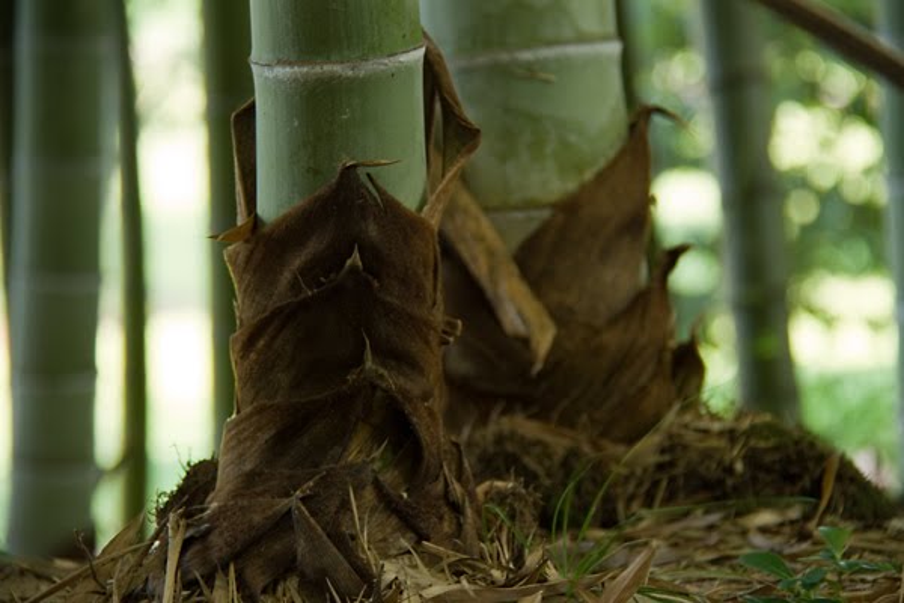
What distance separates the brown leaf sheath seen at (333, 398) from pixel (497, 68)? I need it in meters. Just about 0.45 m.
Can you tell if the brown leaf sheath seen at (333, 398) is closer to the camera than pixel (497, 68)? Yep.
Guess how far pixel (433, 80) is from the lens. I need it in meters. 1.45 m from the camera.
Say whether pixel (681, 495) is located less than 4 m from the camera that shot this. Yep.
